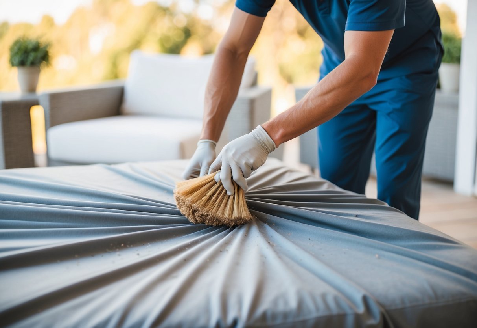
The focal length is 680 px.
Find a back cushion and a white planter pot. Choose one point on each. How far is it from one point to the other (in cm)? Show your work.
Back cushion: pixel (170, 84), depth ≈ 294.2 cm
White planter pot: pixel (449, 77), depth ≈ 292.7 cm
Offset in the image plane ≈ 119.2 cm
Depth offset = 294.2 − 292.7 = 1.5 cm
Distance = √(offset in the image plane² + depth offset²) = √(119.2² + 1.5²) = 119.2 cm
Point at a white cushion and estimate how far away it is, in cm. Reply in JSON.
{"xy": [124, 139], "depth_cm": 258.5}
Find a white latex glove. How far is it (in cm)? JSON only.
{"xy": [242, 158], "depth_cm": 165.7}
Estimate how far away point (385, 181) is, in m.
1.890
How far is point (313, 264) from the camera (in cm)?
147.8
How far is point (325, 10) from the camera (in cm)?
183.6
